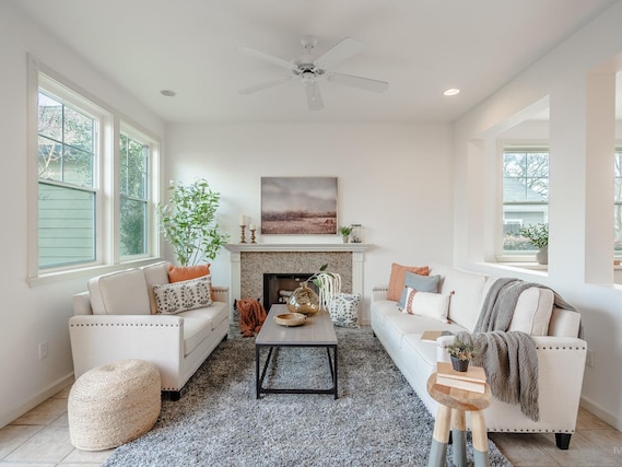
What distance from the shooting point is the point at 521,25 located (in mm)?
2408

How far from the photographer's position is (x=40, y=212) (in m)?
2.49

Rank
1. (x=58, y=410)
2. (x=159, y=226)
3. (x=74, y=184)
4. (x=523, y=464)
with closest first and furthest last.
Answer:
(x=523, y=464) < (x=58, y=410) < (x=74, y=184) < (x=159, y=226)

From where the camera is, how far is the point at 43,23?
235 centimetres

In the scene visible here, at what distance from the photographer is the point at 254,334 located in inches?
153

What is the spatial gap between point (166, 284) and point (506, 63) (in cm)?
377

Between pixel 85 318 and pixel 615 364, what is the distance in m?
3.63

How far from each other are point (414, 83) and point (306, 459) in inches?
131

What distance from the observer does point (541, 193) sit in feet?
14.4

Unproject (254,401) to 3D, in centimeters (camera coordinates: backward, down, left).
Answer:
(-234, 121, 41)

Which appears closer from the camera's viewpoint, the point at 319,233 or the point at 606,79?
the point at 606,79

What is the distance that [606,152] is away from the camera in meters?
2.42

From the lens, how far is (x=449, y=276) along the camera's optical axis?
3304 millimetres

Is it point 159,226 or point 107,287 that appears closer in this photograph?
point 107,287

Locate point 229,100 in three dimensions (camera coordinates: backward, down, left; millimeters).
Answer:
(-3718, -1528, 944)

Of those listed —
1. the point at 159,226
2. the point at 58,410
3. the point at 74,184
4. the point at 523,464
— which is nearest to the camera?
the point at 523,464

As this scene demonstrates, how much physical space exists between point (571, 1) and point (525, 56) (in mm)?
694

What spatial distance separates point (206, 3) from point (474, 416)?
2.79 m

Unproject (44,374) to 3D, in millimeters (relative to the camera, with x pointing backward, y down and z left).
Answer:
(-2406, 1064, 2015)

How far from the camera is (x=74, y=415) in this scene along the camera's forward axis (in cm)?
181

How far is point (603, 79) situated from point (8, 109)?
4.15 metres

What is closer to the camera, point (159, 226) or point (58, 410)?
point (58, 410)

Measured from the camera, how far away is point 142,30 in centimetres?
239
